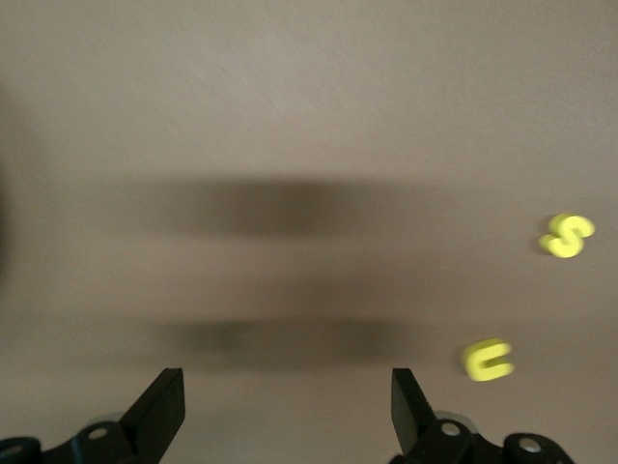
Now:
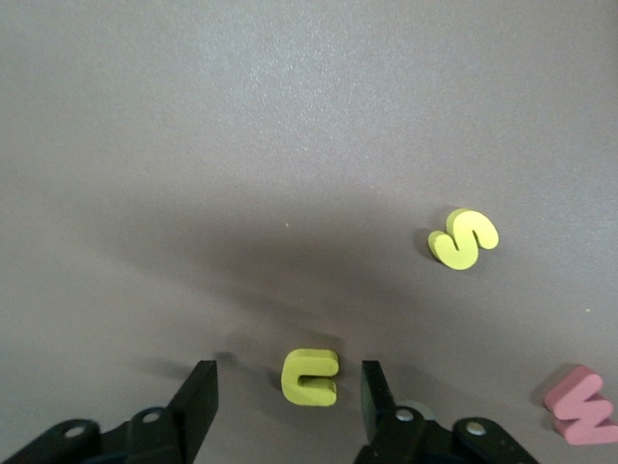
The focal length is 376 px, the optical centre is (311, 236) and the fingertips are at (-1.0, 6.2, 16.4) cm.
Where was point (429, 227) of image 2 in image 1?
[539, 233]
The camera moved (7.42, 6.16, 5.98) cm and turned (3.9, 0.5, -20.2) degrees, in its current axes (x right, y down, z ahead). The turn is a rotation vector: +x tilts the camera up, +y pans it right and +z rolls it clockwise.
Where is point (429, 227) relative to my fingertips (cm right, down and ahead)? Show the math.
Match in image 1: (539, 233)
Lens distortion: small
Without the rotation = (539, 233) rotated by (-3.9, -0.5, 20.2) degrees = (519, 337)
Parallax in y = 337 - 227 = 110 px
Pixels from centre = 337 - 236 = 101 px
Depth = (focal length * move down - pixels from centre * move ahead) / parallax = (376 * 6.16 - 101 * 5.98) / 110 = (2316.16 - 603.98) / 110 = 1712.18 / 110 = 15.6 cm
Right of the camera = (x - centre x) * depth / focal length = (429 - 311) * 15.6 / 376 = 4.9 cm
Down from the camera = (y - centre y) * depth / focal length = (227 - 236) * 15.6 / 376 = -0.4 cm
From the fingertips = (right, down, depth) - fingertips = (4.9, -0.4, 15.6) - (-1.0, 6.2, 16.4) = (5.9, -6.6, -0.8) cm
Between the fingers? no
